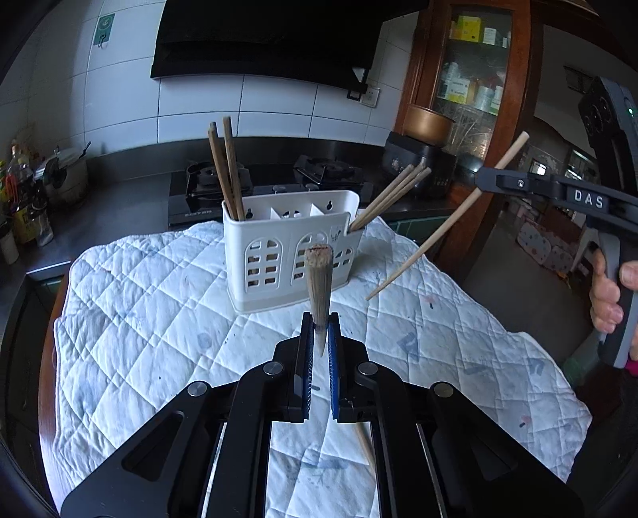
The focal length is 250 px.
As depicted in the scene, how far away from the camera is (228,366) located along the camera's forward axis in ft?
0.83

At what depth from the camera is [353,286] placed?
1.341ft

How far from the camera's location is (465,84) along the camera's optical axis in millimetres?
826

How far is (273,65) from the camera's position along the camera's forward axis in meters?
0.70

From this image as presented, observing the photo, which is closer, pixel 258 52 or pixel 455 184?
pixel 258 52

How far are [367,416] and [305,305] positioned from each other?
0.29 metres

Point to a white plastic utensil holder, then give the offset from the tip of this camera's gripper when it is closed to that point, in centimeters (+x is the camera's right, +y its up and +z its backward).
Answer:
[293,254], offset (-3.4, 3.9, -17.0)

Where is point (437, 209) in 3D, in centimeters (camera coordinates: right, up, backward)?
(47.6, 19.9, -91.9)

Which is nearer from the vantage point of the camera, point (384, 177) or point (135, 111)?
point (135, 111)

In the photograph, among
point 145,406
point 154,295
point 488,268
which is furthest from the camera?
point 488,268

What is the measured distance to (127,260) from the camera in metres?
0.34

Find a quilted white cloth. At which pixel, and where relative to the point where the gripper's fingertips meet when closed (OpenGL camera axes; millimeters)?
[160,318], offset (-221, -49, -147)

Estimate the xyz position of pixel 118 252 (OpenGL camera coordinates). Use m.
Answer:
(-0.390, 0.010, -0.353)

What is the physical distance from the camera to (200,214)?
550 millimetres

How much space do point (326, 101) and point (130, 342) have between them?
1124mm

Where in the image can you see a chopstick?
(319,287)

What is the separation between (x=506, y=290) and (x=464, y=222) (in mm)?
1599

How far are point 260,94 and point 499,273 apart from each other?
270.0 cm

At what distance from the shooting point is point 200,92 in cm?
68.3

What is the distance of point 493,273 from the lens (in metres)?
2.14
